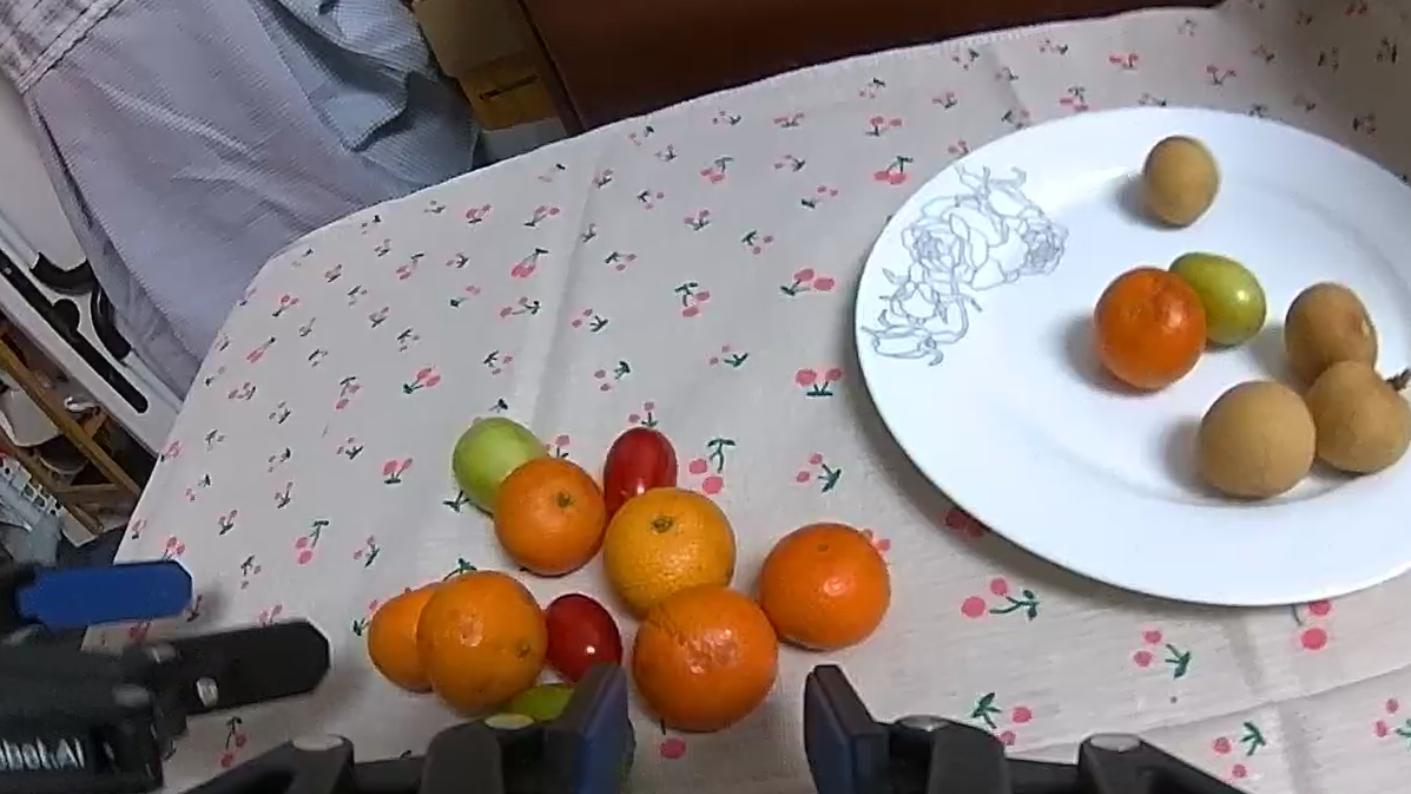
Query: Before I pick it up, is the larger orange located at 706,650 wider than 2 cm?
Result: yes
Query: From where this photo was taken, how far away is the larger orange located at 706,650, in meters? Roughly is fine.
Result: 0.18
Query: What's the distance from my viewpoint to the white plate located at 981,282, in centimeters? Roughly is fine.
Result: 26
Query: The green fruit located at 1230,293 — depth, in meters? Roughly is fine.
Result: 0.20
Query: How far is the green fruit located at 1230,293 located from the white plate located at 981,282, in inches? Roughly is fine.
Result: 3
